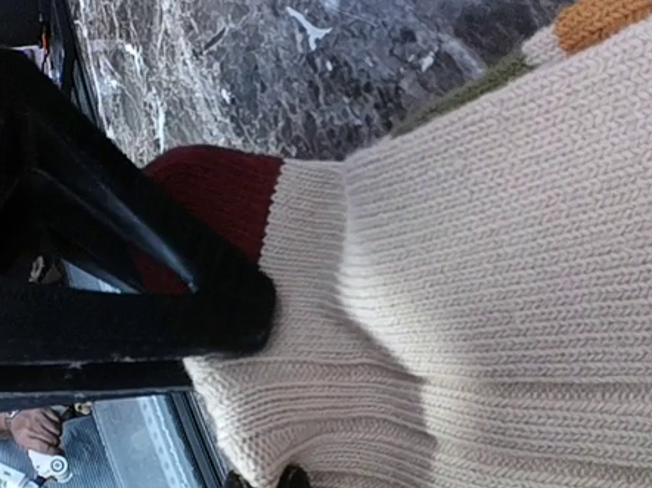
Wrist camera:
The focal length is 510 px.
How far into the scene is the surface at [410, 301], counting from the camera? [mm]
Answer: 79
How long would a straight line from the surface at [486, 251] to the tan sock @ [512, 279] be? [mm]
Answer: 5
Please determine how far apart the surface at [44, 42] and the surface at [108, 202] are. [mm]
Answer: 378
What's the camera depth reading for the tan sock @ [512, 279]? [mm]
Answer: 65
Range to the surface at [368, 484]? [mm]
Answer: 83
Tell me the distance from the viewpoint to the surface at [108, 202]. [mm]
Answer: 90
